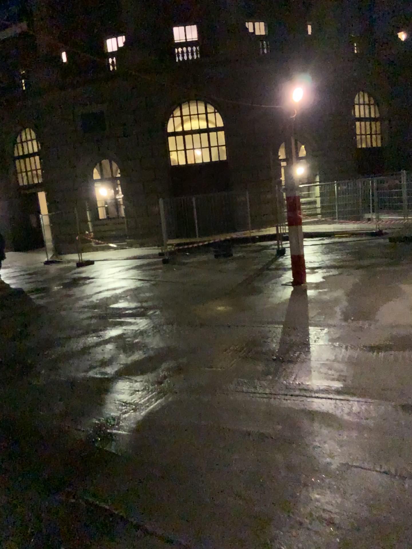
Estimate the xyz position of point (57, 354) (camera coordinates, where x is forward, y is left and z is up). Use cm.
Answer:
(471, 151, -88)

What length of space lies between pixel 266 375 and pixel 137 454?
4.66 feet

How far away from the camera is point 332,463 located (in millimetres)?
2391

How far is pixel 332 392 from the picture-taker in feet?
10.8

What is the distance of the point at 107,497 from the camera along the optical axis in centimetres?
228

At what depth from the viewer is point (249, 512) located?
6.74 ft

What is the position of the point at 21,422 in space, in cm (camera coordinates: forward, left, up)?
(313, 126, -105)

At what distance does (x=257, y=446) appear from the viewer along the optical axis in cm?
263

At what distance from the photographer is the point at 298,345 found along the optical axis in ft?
14.4

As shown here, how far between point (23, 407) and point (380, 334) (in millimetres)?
3229

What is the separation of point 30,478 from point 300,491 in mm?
1462

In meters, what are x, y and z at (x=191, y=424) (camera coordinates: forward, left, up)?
(2.99, 0.09, -1.02)

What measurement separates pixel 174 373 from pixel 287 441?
1.53 m

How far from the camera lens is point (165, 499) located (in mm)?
2205

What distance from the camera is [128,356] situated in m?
4.53

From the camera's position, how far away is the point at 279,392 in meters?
3.38
